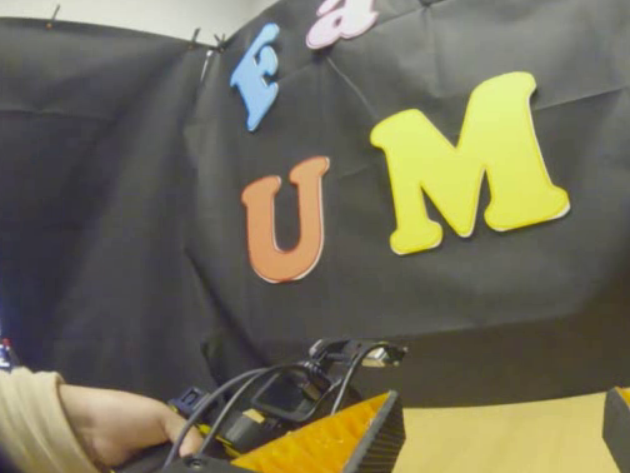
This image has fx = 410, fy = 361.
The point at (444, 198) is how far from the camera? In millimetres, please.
665

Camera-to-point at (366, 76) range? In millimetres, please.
859

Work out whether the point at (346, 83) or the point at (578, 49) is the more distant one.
point at (346, 83)

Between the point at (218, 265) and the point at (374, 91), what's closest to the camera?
point at (374, 91)

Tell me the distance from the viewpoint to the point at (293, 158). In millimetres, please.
978

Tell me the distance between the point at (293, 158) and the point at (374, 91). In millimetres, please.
269

